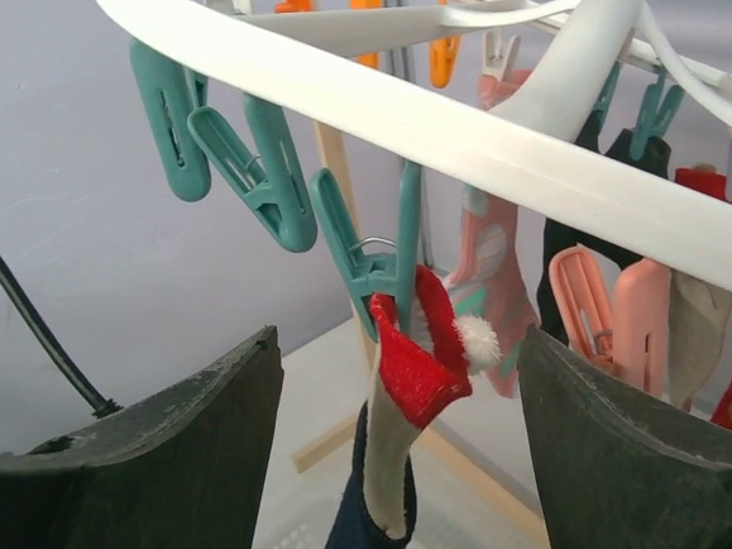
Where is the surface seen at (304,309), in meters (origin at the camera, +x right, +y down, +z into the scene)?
(-0.102, 0.058, 0.928)

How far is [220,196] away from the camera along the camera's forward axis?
2.544 feet

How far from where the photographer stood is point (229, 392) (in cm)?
10.2

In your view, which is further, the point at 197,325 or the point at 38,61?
the point at 197,325

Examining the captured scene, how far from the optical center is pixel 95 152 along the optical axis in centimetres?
66.6

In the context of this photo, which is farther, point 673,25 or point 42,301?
point 42,301

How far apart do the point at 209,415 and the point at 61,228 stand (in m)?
0.677

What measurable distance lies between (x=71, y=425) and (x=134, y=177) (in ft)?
1.154

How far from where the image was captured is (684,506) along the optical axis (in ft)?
0.196

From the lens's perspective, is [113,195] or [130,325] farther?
[130,325]

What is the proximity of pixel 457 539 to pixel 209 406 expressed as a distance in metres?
0.546

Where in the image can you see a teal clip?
(372, 257)

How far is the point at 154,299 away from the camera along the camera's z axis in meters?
0.772

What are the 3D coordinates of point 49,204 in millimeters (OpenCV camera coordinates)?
(-366, -82, 659)

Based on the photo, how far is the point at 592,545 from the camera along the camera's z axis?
89 mm

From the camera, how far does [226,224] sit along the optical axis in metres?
0.794

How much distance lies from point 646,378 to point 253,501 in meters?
0.105

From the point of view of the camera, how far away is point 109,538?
6.3 cm
